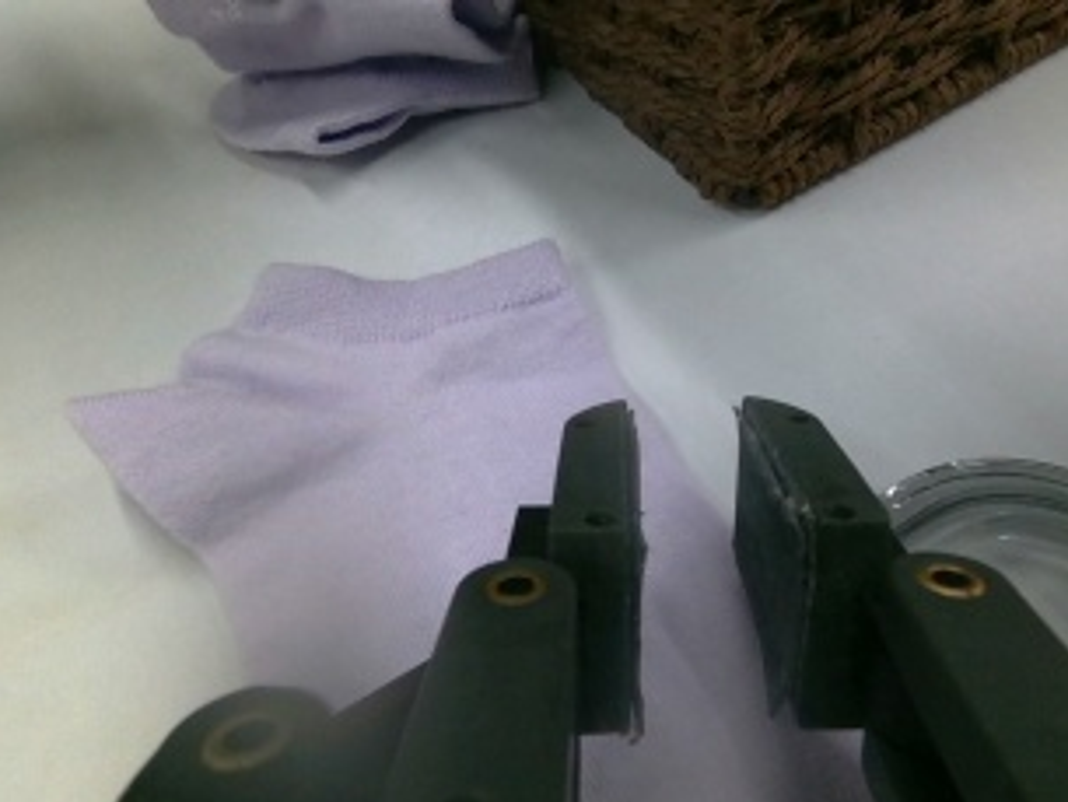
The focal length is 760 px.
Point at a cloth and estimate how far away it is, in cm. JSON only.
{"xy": [316, 113], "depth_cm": 19.7}
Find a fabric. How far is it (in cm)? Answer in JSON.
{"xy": [267, 36], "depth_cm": 19.0}
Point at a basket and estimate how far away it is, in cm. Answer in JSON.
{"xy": [765, 89], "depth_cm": 14.5}
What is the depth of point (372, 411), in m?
0.152
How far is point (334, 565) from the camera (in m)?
0.134
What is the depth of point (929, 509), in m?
0.123
